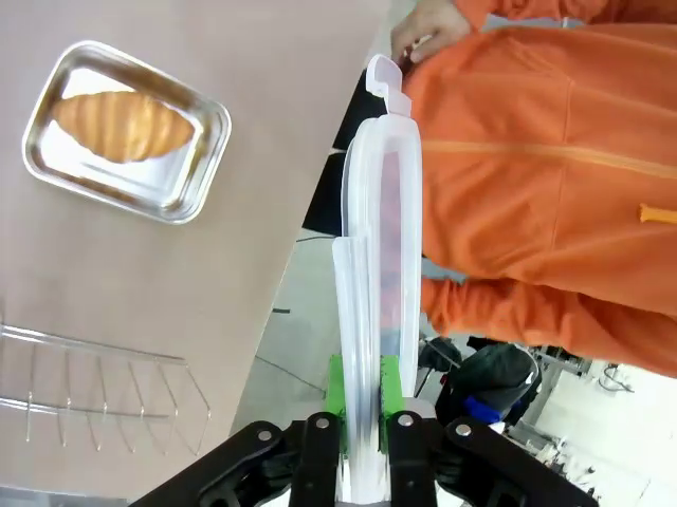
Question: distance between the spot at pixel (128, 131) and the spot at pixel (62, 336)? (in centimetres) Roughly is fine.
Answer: ~21cm

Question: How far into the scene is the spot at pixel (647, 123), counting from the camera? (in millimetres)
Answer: 279mm from the camera.

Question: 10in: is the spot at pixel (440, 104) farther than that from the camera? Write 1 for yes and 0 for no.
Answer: 1

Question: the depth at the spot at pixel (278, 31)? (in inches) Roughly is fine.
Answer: Maybe 15in.

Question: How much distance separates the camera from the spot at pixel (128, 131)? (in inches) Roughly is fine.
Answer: It's about 11in away.

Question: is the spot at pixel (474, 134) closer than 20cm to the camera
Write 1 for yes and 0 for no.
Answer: 0

